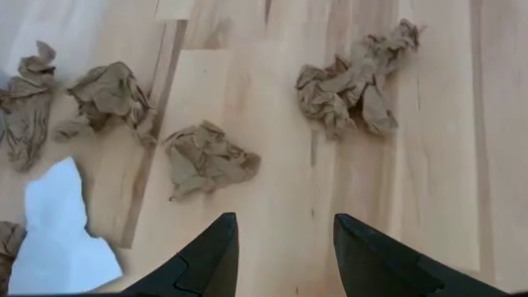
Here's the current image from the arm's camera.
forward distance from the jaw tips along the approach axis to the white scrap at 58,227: 106mm
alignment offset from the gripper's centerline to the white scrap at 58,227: Left: 157mm / down: 60mm
